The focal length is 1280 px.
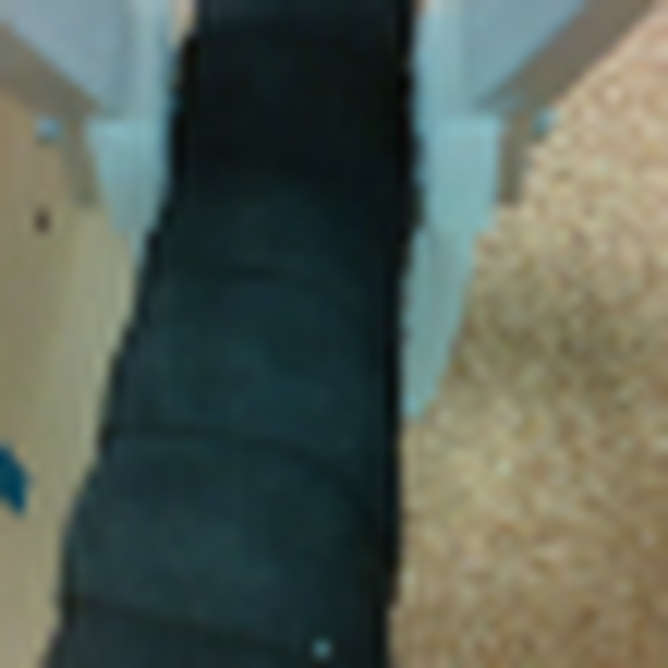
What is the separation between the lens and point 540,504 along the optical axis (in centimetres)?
27.7

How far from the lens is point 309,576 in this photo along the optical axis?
12.5 cm

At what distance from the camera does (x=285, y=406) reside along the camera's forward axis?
13.5 cm

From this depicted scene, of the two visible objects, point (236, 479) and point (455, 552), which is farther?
point (455, 552)

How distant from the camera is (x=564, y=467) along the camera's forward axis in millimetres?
281

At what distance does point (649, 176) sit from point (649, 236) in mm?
21

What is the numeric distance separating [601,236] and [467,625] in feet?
0.357

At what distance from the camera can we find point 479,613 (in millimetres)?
264

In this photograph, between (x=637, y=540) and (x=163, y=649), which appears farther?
(x=637, y=540)

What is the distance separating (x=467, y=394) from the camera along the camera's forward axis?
29.9 centimetres

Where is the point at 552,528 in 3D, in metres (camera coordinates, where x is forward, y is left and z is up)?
(0.273, -0.047, -0.042)

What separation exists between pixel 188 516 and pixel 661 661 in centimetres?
15.3

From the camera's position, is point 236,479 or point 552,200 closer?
point 236,479

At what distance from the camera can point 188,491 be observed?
12.8cm

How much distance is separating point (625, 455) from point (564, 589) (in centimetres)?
3.5

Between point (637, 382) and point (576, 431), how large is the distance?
1.9 centimetres

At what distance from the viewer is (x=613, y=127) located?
34.3 centimetres

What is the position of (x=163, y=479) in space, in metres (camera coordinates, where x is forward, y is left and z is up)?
(0.129, 0.017, -0.015)

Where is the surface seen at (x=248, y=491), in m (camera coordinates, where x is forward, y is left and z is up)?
(0.128, 0.008, -0.016)

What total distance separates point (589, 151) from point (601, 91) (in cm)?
2.4

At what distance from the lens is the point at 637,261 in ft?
1.025
